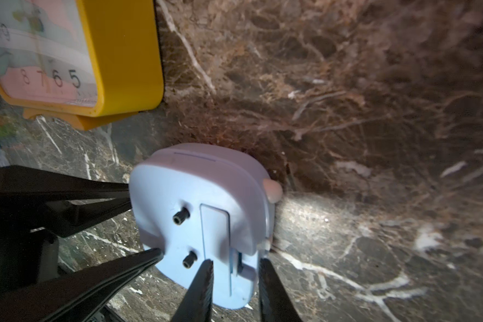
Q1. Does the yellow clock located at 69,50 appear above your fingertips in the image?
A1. Yes.

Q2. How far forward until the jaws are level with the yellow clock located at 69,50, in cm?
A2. Looks like 6.8 centimeters.

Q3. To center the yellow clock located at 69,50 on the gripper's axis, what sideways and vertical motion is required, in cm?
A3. Move the gripper 10.4 centimeters left and 9.5 centimeters up.

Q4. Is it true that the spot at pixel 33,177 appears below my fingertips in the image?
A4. No.

